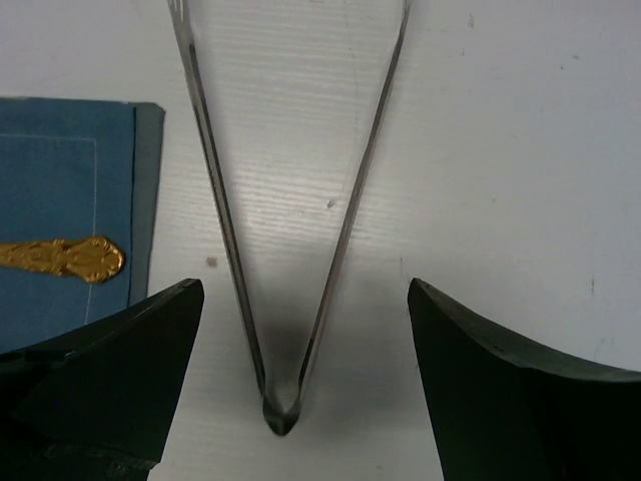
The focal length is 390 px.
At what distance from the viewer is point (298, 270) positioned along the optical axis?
21.8 cm

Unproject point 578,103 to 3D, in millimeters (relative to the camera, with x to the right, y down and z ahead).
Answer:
(147, -82, 221)

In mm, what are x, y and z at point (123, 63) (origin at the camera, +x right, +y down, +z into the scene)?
(-111, -103, 218)

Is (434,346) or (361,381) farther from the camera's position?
(361,381)

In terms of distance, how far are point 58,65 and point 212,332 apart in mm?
172

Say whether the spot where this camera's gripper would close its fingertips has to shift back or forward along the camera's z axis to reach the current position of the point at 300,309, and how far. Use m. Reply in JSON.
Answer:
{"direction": "forward", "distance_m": 0.069}

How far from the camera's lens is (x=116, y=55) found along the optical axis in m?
0.218

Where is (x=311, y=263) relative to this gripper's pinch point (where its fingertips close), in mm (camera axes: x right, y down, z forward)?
(1, -7, 69)

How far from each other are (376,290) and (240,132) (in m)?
0.116

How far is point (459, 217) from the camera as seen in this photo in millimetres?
220

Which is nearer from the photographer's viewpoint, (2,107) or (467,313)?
(467,313)

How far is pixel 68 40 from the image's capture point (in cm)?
21.7

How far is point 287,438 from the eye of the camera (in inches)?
8.55

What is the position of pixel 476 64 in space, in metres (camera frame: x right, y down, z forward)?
(0.088, -0.103, 0.221)

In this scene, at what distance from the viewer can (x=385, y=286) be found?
219 mm

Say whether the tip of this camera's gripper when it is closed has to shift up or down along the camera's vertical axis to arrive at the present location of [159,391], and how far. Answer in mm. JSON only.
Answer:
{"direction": "down", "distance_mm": 26}

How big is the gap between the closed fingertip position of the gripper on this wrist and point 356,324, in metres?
0.078

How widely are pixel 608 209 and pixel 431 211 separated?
0.335 feet

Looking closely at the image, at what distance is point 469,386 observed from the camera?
0.301 feet

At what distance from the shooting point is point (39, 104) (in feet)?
0.708

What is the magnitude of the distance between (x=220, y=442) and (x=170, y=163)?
6.20 inches

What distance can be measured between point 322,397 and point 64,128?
0.679 ft

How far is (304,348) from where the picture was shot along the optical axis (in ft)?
0.715

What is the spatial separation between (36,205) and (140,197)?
58mm

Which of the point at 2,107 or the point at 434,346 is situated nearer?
the point at 434,346
